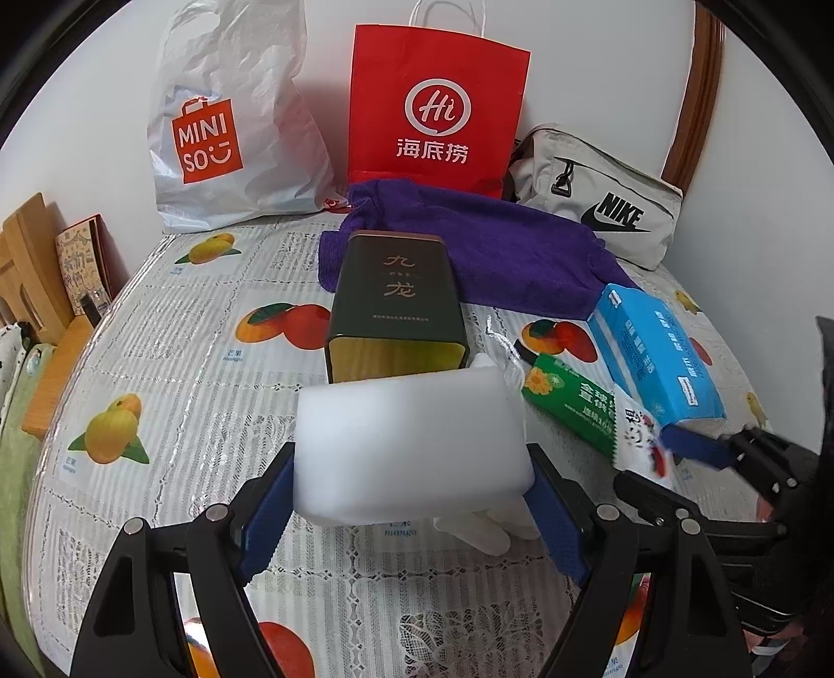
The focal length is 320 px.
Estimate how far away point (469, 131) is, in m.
0.34
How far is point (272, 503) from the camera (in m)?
0.08
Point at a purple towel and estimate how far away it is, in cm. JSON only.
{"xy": [495, 245], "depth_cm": 37.0}
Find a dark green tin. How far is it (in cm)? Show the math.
Pixel: (396, 303)
Edges: (331, 308), (457, 295)
Size in the image = √((457 - 331)² + (308 - 295)²) = 127 px
True size ≈ 7.7 cm
Distance = focal length · true size / size in the image = 320 · 7.7 / 127 = 19.4 cm
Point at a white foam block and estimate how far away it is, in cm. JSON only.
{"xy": [412, 449], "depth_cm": 10.1}
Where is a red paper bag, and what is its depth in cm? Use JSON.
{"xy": [438, 110], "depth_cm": 31.7}
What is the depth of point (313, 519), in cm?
9.1
